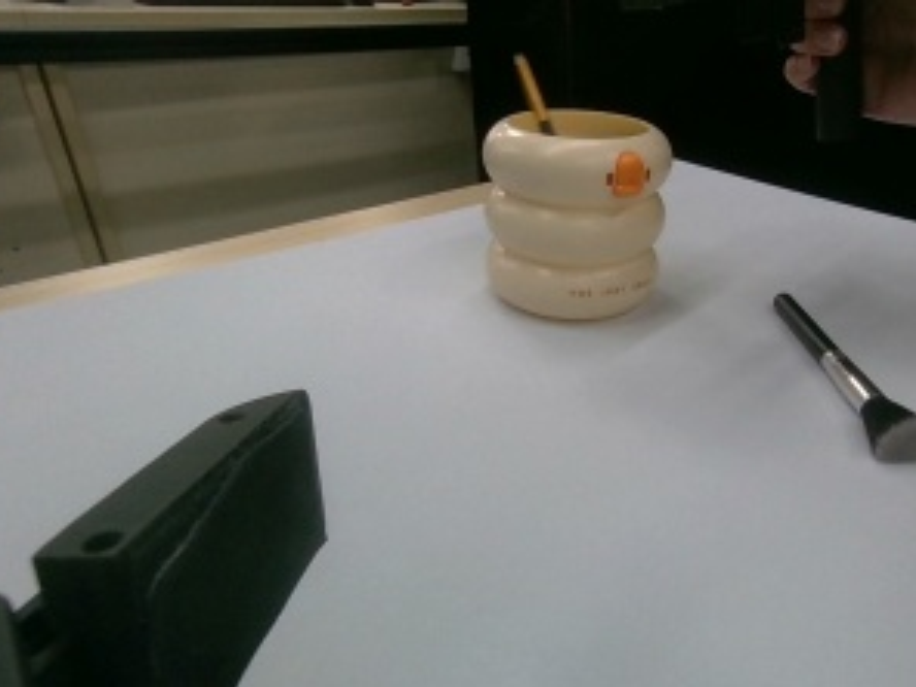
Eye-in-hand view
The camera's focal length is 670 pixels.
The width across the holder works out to 95mm.
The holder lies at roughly 343mm from the camera.
